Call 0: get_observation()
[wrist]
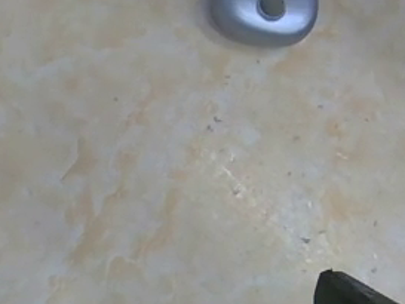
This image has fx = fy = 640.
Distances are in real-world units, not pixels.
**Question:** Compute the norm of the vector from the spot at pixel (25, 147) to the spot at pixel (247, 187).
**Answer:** 13.1 cm

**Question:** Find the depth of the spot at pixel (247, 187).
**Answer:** 38.5 cm

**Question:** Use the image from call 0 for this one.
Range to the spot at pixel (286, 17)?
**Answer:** 38.8 cm

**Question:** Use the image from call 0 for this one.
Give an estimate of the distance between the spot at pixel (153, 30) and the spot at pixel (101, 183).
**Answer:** 10.0 cm

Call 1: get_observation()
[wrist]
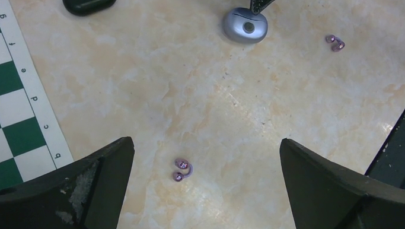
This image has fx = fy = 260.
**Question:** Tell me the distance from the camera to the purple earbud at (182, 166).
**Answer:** 32.9 cm

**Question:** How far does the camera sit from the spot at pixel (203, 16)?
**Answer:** 37.1 cm

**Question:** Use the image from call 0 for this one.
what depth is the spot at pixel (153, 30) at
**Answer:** 39.4 cm

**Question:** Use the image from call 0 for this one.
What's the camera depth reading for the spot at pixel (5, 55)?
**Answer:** 36.6 cm

